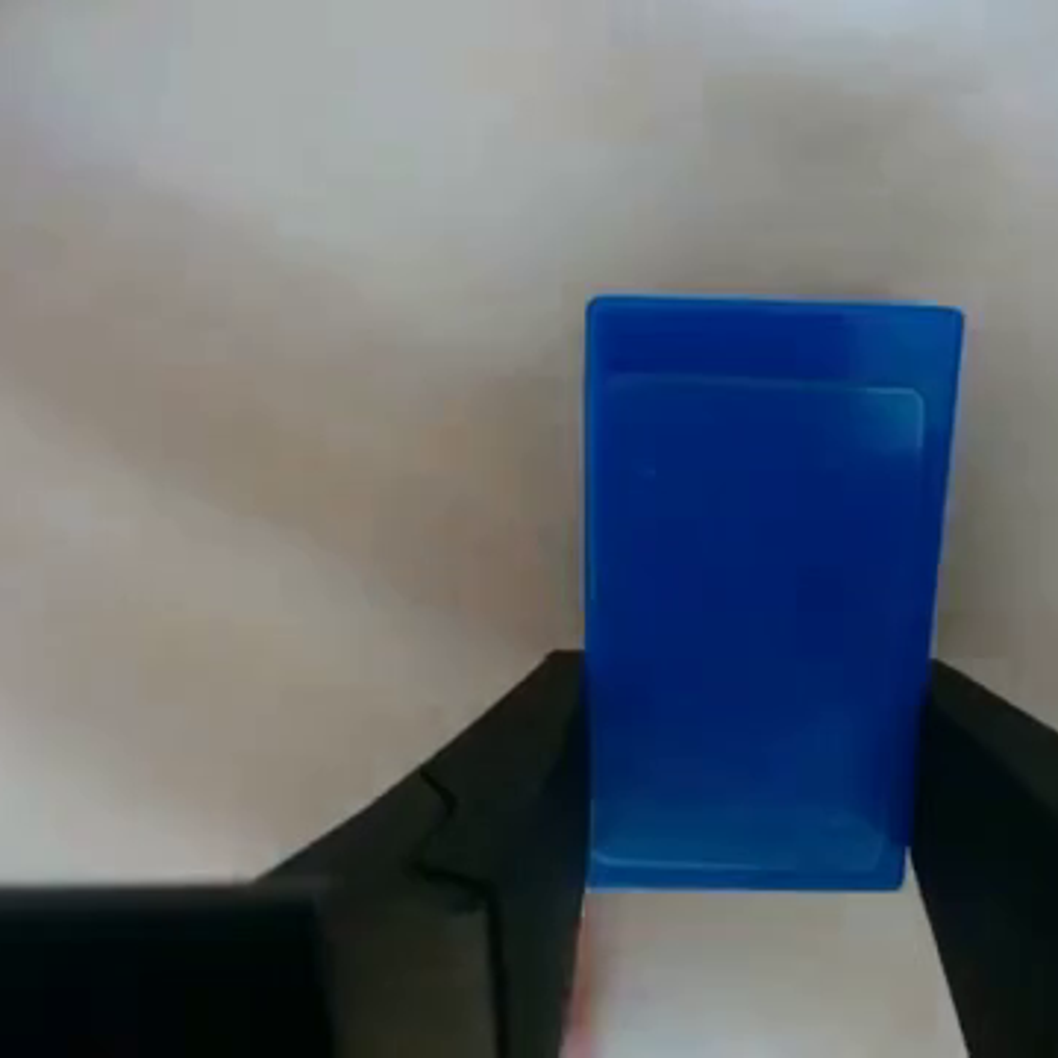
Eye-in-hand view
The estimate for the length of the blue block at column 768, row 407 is 2 inches.
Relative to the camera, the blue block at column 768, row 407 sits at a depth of 3 inches.
